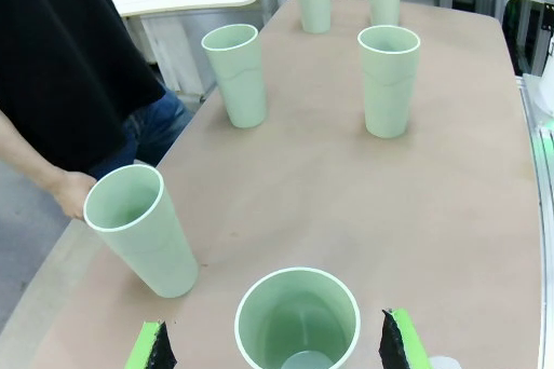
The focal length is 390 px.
[request] narrower than 10 centimeters, the cup near 151,221?
[reply] yes
[request] What is the distance between the camera and the cup near 151,221? (in centimetres)
[reply] 36.7 centimeters
